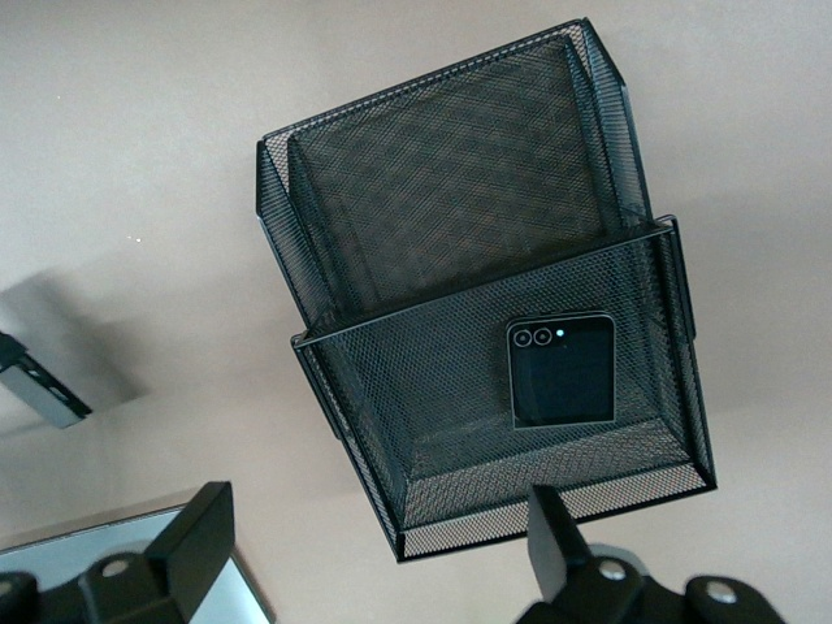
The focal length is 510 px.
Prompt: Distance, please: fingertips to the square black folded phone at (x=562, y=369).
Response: 0.208m

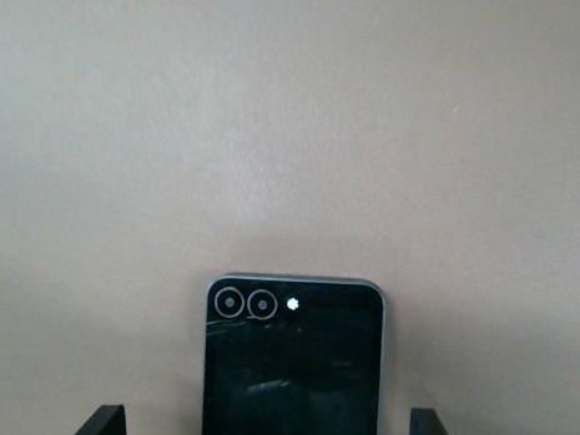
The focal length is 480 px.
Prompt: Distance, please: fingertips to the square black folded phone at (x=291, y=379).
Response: 0.034m

